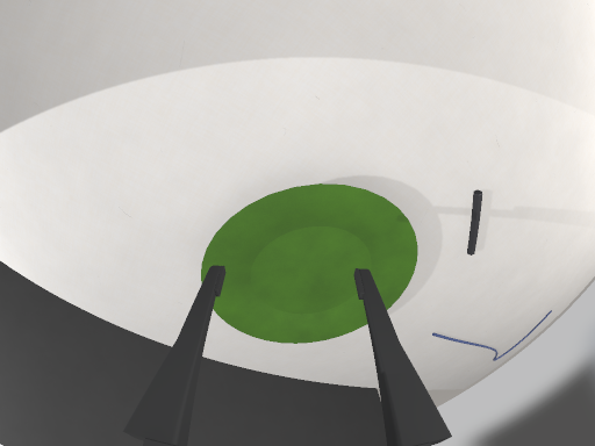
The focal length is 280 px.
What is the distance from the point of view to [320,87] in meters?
0.155

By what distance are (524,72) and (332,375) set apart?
445 millimetres

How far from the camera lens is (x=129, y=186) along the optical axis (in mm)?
175

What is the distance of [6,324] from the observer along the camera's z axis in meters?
0.319

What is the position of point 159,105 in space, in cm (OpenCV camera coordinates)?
(-8.6, -7.4, 14.8)

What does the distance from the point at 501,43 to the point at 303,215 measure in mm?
208

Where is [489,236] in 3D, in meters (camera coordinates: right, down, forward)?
(0.208, 0.014, 0.250)

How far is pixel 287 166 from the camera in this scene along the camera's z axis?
18.3 centimetres

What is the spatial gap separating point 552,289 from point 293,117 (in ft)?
1.912

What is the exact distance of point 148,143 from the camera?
0.525 feet

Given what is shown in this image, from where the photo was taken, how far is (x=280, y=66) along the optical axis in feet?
0.478

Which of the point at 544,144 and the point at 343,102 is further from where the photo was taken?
the point at 544,144

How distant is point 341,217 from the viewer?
0.201 m

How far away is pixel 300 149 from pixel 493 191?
0.188 m

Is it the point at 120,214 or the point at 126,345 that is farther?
the point at 126,345

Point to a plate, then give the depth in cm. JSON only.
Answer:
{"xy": [309, 261], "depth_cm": 22.9}

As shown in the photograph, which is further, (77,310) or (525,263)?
(77,310)

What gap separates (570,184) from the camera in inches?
8.88
